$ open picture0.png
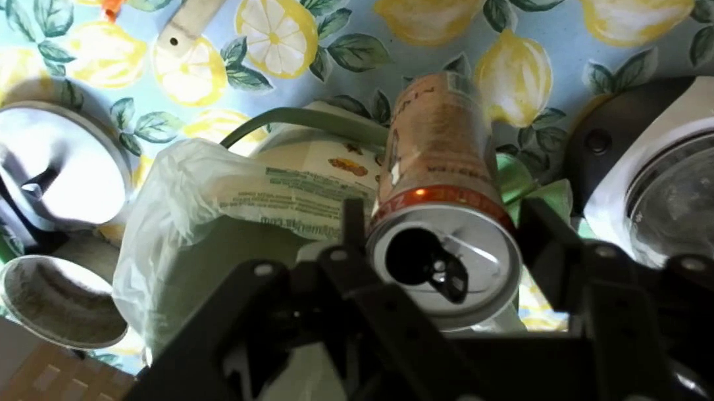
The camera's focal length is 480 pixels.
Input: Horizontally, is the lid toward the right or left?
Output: Left
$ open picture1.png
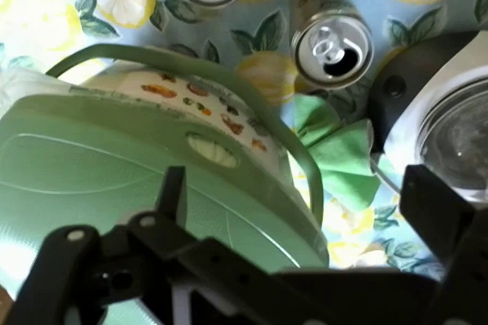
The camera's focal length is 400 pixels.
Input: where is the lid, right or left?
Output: Right
